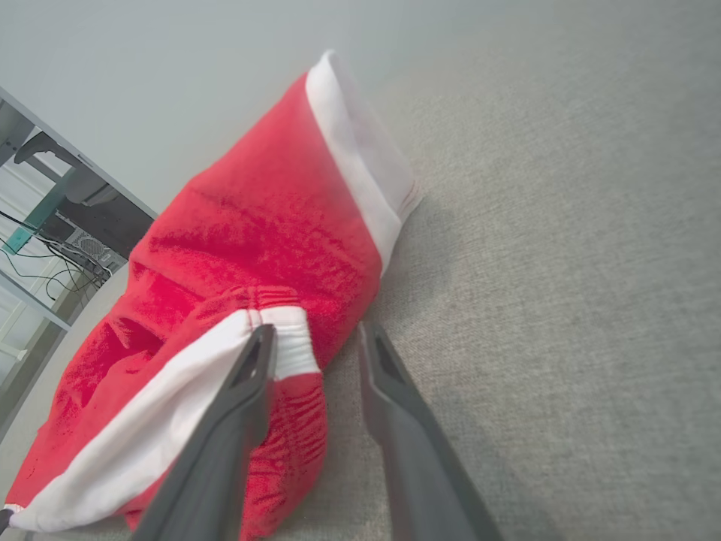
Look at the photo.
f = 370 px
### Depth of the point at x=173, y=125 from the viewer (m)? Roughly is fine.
Somewhere near 0.61 m.

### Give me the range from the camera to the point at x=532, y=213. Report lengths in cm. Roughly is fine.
Looks like 15 cm.

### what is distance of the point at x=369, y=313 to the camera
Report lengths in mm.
160 mm, roughly.

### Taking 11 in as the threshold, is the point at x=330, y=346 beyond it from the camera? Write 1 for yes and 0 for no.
0

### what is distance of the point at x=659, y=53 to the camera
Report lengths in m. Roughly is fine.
0.17 m from the camera.

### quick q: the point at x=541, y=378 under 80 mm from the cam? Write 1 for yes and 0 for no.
0

